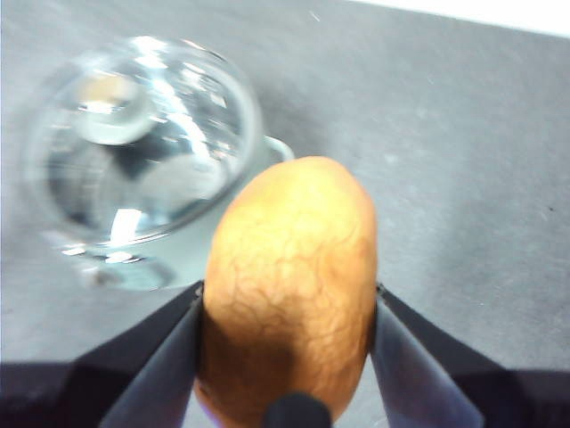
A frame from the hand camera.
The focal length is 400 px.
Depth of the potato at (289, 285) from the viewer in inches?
4 in
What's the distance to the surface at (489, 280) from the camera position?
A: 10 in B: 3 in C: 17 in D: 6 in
C
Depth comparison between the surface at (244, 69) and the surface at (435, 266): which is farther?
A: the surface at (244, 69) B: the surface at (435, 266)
A
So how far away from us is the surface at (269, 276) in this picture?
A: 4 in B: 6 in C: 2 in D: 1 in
A
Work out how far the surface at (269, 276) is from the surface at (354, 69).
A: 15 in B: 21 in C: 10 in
B
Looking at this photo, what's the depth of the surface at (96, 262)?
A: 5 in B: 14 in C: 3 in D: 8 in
B
